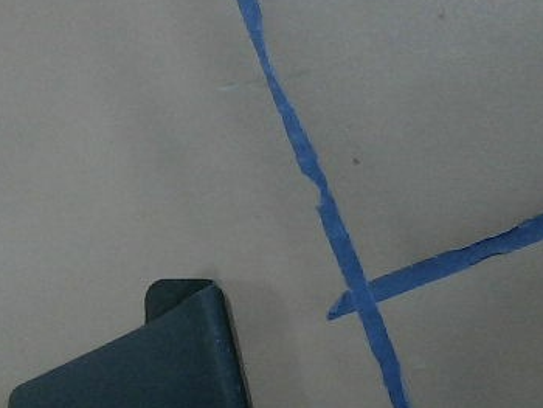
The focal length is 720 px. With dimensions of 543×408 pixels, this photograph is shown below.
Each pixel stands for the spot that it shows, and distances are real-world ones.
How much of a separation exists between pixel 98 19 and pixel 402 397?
0.805 ft

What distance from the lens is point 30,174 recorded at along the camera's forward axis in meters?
0.395

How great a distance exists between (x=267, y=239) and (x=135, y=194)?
7.6 cm

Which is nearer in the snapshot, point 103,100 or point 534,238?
point 534,238

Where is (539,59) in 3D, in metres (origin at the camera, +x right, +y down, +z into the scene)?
(0.113, -0.061, 0.301)

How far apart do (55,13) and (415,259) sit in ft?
0.775

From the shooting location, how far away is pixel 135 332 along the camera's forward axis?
36.1 centimetres

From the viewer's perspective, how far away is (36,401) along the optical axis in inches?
15.21

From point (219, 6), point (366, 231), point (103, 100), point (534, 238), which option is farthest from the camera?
point (103, 100)

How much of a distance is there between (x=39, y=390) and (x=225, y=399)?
0.117 meters

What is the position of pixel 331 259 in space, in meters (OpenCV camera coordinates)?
(0.027, 0.026, 0.332)

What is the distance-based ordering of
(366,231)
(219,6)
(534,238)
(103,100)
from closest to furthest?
(534,238)
(366,231)
(219,6)
(103,100)

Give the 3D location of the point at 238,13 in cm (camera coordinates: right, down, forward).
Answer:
(-1.7, -9.5, 35.1)

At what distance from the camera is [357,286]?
0.328 metres

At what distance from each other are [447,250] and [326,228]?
2.17 inches

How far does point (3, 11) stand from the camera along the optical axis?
0.404 metres

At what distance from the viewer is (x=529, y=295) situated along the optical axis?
30.1cm

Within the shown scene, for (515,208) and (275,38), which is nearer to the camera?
(515,208)

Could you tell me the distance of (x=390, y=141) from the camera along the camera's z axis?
1.060 feet

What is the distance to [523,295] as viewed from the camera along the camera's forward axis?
0.302 metres

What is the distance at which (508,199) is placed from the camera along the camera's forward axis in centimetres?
30.5

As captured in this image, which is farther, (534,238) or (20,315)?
(20,315)

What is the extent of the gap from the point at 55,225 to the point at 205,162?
9.6 cm
